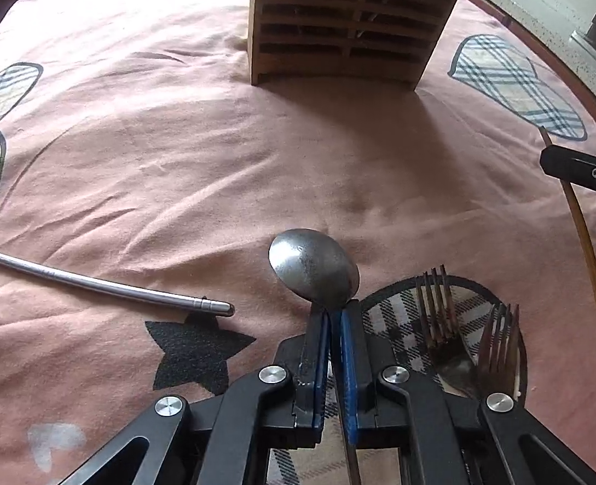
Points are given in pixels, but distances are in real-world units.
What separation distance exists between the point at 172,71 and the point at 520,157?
286 millimetres

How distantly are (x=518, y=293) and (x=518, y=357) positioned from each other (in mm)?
38

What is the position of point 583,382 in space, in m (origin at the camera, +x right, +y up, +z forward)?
(0.173, -0.092, 0.140)

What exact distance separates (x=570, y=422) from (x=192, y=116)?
30.1 cm

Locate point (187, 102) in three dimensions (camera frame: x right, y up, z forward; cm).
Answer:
(-7.6, 9.1, 20.4)

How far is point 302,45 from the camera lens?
0.207m

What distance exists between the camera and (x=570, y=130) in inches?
10.43

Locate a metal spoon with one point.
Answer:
(312,267)

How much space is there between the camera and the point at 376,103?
0.231 meters

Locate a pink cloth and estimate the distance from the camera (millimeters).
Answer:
(155, 138), 186 millimeters

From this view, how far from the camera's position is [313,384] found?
0.258ft

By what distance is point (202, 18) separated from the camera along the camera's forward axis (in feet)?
0.879

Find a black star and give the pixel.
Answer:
[194, 349]

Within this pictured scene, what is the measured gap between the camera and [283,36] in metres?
0.198

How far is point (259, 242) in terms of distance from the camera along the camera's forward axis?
0.160 meters

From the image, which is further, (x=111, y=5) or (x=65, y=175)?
(x=111, y=5)

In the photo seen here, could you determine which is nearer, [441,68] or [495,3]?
[441,68]

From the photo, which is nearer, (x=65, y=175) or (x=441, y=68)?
(x=65, y=175)

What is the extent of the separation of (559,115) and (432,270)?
0.958 ft

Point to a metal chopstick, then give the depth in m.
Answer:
[84, 282], 0.135 m

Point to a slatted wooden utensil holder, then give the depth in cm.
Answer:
[347,7], 18.3 cm

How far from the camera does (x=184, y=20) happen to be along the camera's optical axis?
10.43 inches
